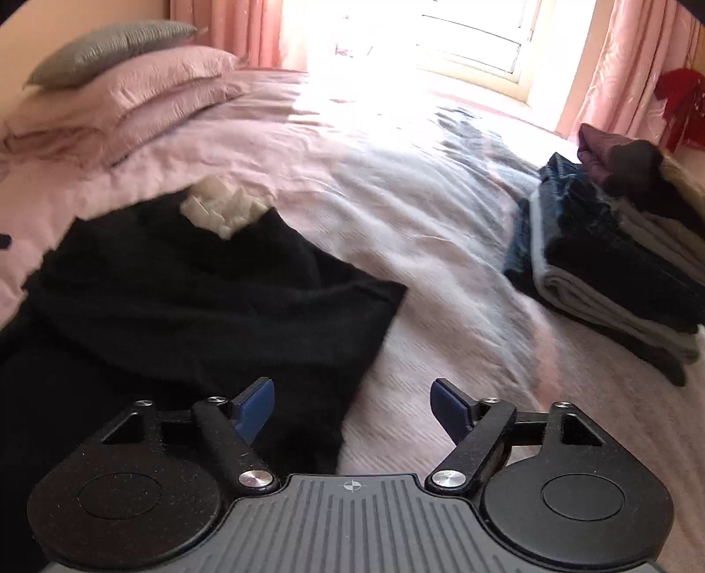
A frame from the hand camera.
[request] For this image, determine the depth of the point at <199, 418>. No need to be exact. Use a full sentence.
[reply] In this image, the depth of the point at <199, 418> is roughly 3 inches.
[request] What distance separates the point at <363, 373> from the camera? No need to be exact. Use a full sentence.
[reply] The camera is separated from the point at <363, 373> by 10 inches.
[request] How much further away from here is the point at <198, 169> than the point at <527, 424>? No need to be exact. Use a full sentence.
[reply] Taking the point at <527, 424> as the reference, the point at <198, 169> is farther away by 15 inches.
[request] Find the distance between the point at <372, 460> and the camera. No need to be exact. Use a full sentence.
[reply] The z-distance from the camera to the point at <372, 460> is 8 inches.
[request] I want to know how far the point at <372, 460> is from the point at <239, 111>. No need to be exact. Use a full sentence.
[reply] A string stretched from the point at <372, 460> to the point at <239, 111> would measure 31 inches.
[request] So how far away from us is the point at <239, 111> in this picture? No need to be exact. Use a full sentence.
[reply] In camera coordinates, the point at <239, 111> has a depth of 26 inches.
